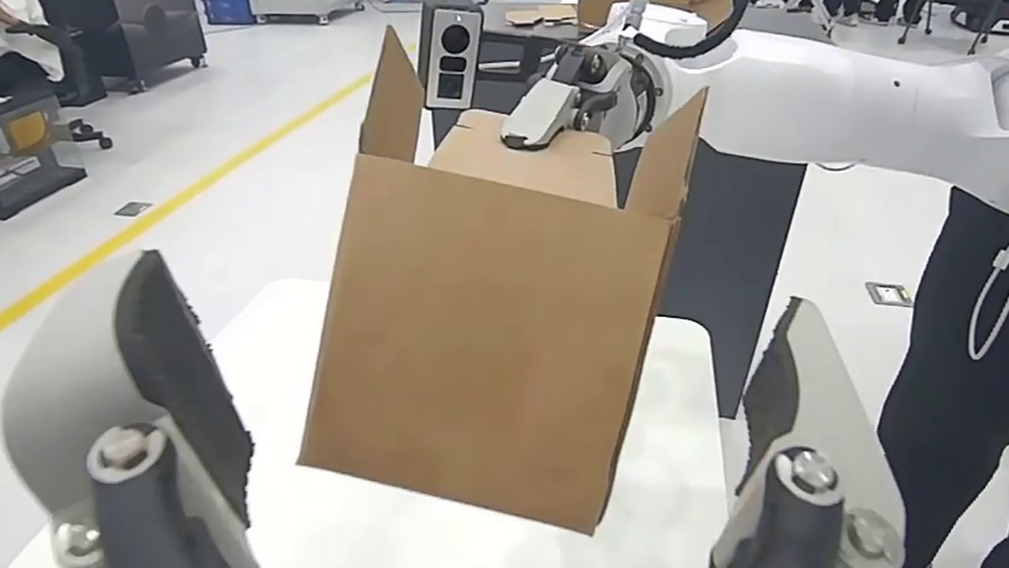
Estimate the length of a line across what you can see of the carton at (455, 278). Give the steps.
Actual size ≈ 7.9 cm
Endpoints: (337, 253), (653, 320)
Size in the image = sqrt((653 - 337)^2 + (320 - 253)^2) = 323 px
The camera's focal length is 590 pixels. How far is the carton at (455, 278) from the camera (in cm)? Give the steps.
Depth = focal length * actual size / size in the image = 590 * 7.9 / 323 = 14.4 cm
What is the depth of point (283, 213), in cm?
247.4
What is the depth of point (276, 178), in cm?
278.2
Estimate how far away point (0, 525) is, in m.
1.246
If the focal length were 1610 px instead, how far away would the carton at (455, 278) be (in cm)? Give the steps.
Depth = focal length * actual size / size in the image = 1610 * 7.9 / 323 = 39.4 cm
